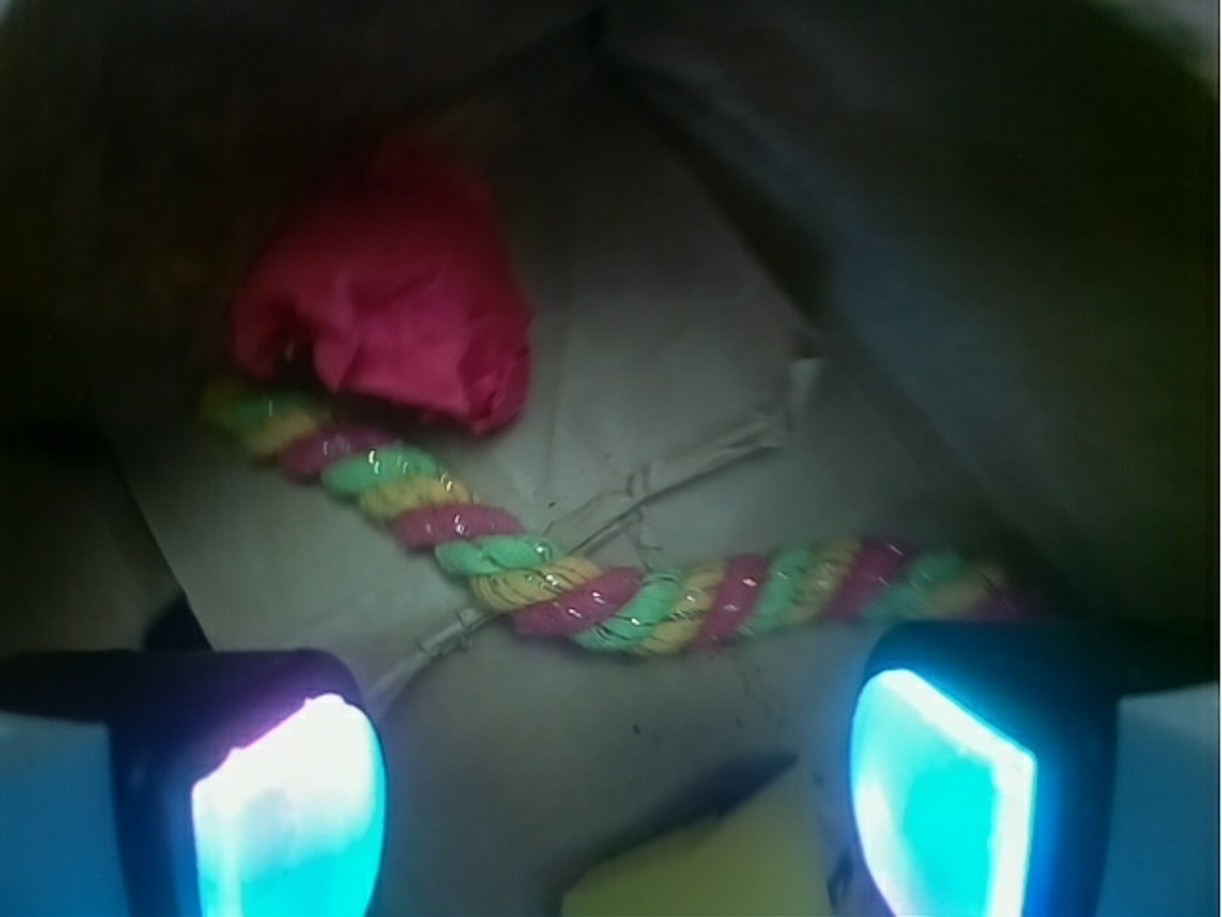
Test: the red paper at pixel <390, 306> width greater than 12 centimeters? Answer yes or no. No.
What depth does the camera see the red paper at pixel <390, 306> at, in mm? That's 108 millimeters.
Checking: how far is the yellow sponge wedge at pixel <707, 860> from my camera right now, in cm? 12.4 centimeters from the camera.
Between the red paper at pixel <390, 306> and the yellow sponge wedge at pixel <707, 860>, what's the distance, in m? About 0.123 meters, straight-line.
